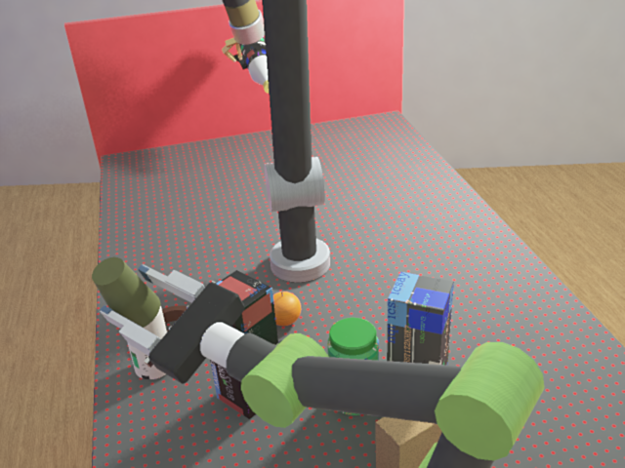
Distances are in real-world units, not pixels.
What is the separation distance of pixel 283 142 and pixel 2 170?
2928 mm

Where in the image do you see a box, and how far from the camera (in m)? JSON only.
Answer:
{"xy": [419, 320], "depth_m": 0.921}

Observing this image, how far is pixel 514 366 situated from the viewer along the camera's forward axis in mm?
605

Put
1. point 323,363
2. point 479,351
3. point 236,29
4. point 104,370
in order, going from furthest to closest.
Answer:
point 236,29
point 104,370
point 323,363
point 479,351

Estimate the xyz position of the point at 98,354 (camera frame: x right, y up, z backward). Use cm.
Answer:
(-36.4, -20.5, -115.4)

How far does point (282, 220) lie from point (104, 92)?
29.75 inches

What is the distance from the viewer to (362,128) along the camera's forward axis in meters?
1.878

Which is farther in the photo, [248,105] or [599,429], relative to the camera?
[248,105]

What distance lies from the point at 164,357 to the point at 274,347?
0.450 ft

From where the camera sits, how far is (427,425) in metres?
0.870

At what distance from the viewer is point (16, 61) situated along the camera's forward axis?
3.269 meters

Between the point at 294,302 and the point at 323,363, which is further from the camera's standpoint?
the point at 294,302

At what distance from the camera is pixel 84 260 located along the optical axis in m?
2.992

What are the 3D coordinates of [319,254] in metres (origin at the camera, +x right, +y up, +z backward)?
(0.014, -0.040, -1.307)

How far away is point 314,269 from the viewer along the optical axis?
4.209 ft

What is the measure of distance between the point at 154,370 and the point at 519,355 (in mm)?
647

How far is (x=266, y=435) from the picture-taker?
3.238 feet

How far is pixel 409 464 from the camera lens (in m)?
0.880
